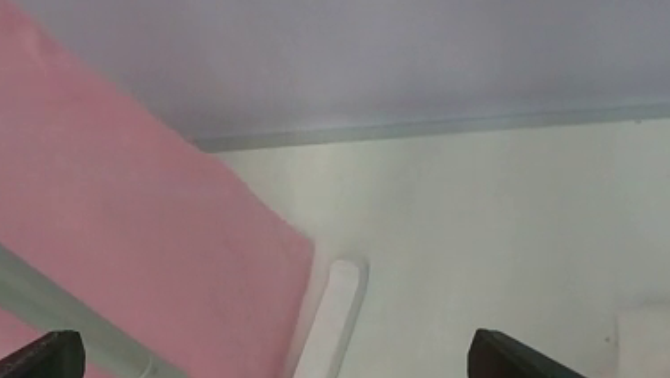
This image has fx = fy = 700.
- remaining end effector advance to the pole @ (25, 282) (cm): 9.2
